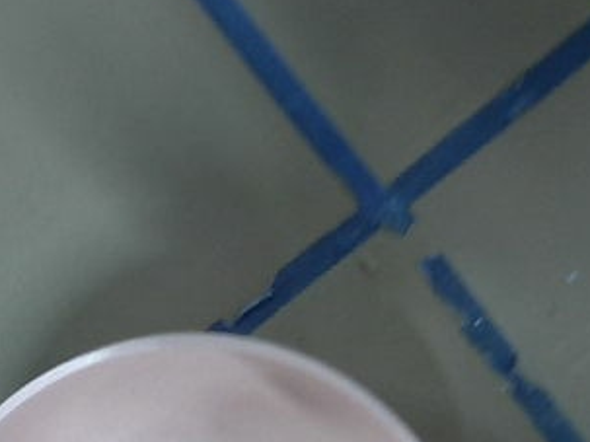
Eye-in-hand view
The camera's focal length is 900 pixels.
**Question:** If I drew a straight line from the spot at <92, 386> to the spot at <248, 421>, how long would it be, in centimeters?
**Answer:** About 5.4cm, straight-line.

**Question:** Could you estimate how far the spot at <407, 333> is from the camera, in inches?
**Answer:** Around 12.3in.

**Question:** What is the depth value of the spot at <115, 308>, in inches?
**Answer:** Somewhere near 12.1in.

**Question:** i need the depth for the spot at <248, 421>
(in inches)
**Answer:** Estimated at 11.4in.

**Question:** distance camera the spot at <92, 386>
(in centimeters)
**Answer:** Around 26.8cm.

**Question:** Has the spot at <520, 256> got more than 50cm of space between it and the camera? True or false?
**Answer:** false

